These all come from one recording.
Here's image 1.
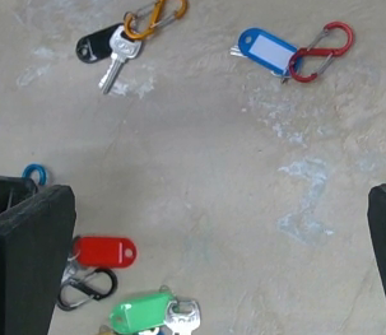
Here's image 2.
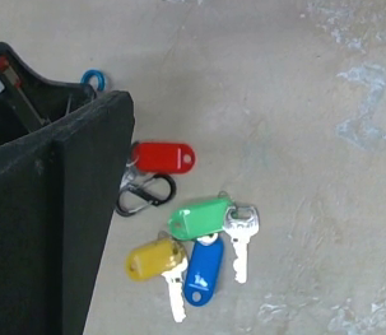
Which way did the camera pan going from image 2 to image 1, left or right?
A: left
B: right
B: right
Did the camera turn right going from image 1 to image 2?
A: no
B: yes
A: no
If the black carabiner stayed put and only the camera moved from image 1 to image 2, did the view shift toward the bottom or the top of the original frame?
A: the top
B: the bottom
B: the bottom
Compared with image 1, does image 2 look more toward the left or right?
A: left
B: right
A: left
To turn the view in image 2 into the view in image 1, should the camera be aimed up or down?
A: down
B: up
B: up
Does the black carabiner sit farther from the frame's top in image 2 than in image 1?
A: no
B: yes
A: no
